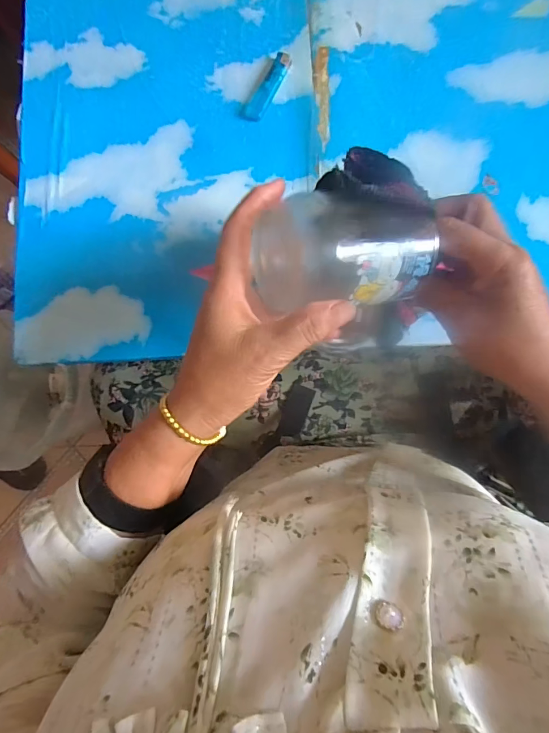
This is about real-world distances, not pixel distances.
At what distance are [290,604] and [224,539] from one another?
1.98 inches

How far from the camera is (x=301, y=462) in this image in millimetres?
367

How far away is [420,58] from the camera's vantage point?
0.436m

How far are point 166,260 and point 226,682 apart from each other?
0.382 m

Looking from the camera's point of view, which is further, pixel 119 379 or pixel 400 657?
pixel 119 379

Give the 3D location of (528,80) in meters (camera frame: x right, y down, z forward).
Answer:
(0.266, -0.300, 0.419)

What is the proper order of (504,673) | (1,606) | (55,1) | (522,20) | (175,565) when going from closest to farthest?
1. (504,673)
2. (175,565)
3. (1,606)
4. (522,20)
5. (55,1)

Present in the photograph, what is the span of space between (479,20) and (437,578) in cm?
55.5

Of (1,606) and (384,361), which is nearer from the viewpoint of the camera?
(1,606)

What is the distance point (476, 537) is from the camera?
20.6 cm

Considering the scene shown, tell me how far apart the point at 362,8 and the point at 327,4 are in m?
0.040

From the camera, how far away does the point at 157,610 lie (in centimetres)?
19.9

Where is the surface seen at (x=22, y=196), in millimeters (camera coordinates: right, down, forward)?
(-297, -200, 473)

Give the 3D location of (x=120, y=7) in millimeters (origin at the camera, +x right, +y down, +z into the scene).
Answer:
(-188, -437, 487)

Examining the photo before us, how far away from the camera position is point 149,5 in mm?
482

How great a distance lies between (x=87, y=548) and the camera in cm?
25.0

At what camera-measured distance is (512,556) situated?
0.643 ft

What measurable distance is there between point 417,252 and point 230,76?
36.7cm

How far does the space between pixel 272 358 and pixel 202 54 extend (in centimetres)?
43.9

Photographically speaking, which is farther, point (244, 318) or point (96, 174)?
point (96, 174)

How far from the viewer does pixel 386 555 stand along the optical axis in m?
0.204

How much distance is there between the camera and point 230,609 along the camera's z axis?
7.59 inches

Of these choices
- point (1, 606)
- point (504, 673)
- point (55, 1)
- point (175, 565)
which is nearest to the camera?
point (504, 673)
